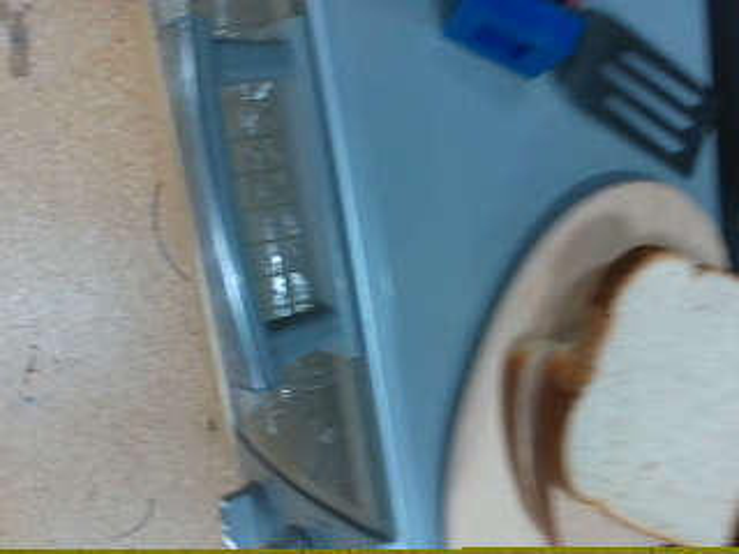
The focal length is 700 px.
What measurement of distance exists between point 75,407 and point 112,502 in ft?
0.241

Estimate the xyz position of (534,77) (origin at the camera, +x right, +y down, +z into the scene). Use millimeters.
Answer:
(59, -75, 271)

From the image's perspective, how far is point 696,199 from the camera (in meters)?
0.332

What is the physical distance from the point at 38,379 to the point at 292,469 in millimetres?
205

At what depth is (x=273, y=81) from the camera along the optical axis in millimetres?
262

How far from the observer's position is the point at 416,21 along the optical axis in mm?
268

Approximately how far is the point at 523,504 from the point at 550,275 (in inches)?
3.70

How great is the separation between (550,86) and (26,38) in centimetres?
32.5

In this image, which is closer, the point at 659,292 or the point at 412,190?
the point at 659,292

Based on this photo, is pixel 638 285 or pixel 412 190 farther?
pixel 412 190

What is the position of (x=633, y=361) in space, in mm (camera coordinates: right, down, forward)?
(90, 31, 253)

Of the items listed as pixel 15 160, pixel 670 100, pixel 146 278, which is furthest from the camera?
pixel 146 278

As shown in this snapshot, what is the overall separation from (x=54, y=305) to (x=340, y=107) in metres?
0.291

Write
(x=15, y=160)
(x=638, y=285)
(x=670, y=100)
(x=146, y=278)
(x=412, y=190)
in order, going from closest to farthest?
(x=638, y=285) < (x=412, y=190) < (x=670, y=100) < (x=15, y=160) < (x=146, y=278)

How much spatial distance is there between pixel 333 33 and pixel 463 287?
110mm

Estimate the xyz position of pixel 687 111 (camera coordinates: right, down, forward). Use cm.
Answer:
(13.9, -7.3, 32.3)

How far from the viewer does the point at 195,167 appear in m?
0.238

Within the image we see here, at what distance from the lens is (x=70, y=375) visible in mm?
470

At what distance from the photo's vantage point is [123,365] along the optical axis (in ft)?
1.580

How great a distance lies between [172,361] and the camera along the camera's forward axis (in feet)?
1.617

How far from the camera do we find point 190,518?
1.688ft

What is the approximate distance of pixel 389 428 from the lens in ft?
0.934

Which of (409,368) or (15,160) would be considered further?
(15,160)
